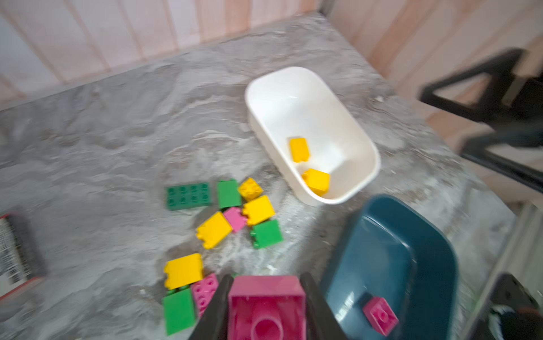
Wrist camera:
width of the green brick at pixel (266, 235) in scene: 4.1 centimetres
camera depth of the yellow lego at pixel (183, 269): 24.7 centimetres
